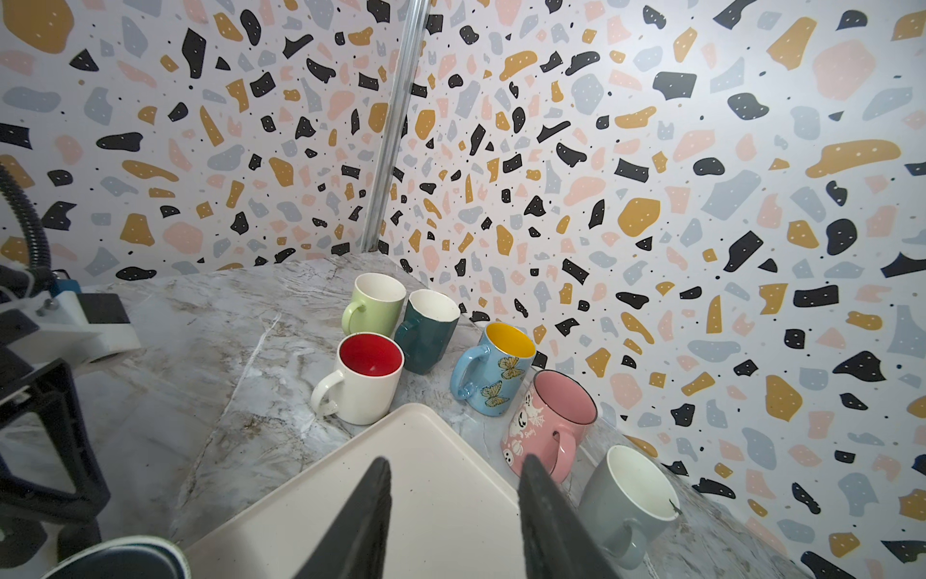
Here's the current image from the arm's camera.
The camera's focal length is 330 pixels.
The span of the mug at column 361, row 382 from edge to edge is 3 inches.
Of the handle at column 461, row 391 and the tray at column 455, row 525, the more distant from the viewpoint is the handle.
